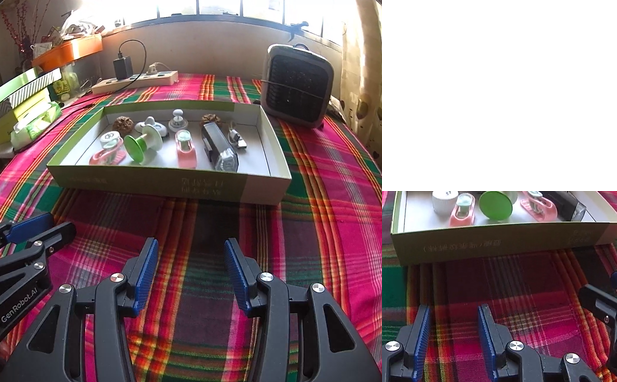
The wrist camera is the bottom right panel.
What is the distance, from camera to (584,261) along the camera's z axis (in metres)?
0.182

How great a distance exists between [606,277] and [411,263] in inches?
7.40

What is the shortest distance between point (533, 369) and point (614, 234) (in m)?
0.194

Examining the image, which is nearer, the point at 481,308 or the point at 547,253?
the point at 481,308

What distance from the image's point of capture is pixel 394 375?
6.2 cm

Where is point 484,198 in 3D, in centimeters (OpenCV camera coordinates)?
(-1.1, -8.1, 16.2)

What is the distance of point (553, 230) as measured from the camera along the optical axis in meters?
0.148

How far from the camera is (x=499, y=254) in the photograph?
154 millimetres

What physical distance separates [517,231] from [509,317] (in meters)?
0.063

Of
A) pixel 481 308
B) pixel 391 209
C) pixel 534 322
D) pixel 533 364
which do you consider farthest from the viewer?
pixel 391 209

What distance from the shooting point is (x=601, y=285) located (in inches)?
6.72

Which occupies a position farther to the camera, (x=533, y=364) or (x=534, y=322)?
(x=534, y=322)

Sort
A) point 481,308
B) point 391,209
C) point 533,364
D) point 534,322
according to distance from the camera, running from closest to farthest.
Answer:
point 533,364
point 481,308
point 534,322
point 391,209

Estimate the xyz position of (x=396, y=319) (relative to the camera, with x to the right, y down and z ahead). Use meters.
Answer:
(-0.070, 0.025, 0.116)

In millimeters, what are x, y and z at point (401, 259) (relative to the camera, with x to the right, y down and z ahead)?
(-73, -19, 126)

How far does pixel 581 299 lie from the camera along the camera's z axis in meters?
0.144

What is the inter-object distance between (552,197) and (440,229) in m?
0.147

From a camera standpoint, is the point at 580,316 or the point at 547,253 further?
the point at 547,253

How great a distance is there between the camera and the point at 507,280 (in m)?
0.151

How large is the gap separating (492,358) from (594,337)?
4.10 inches

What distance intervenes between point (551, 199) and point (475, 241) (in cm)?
12.5

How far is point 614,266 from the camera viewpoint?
0.189 m

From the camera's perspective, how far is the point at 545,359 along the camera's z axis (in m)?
0.083
